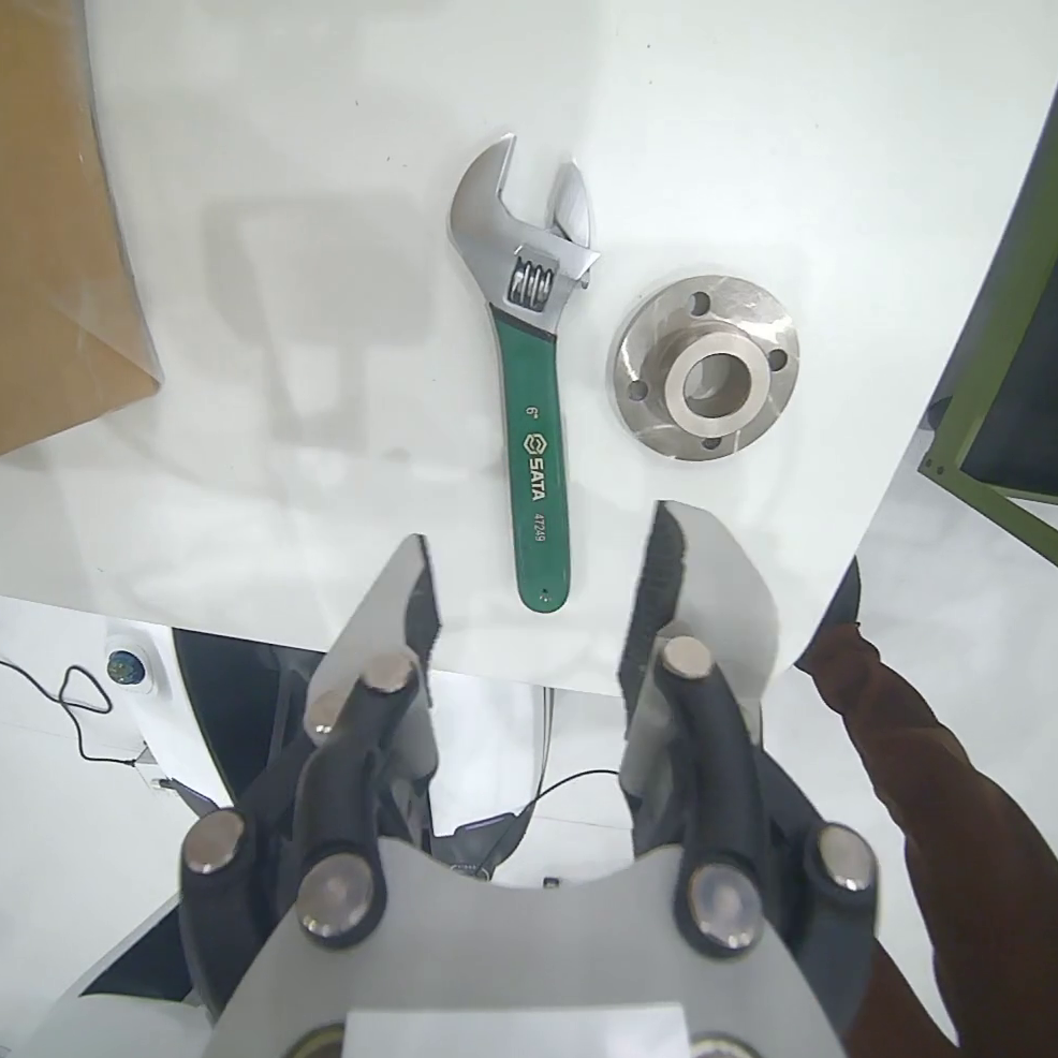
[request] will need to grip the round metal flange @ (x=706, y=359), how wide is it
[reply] 57mm.
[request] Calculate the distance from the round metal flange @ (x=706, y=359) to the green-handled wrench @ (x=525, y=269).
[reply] 59mm.
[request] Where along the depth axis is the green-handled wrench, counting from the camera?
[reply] 147mm.
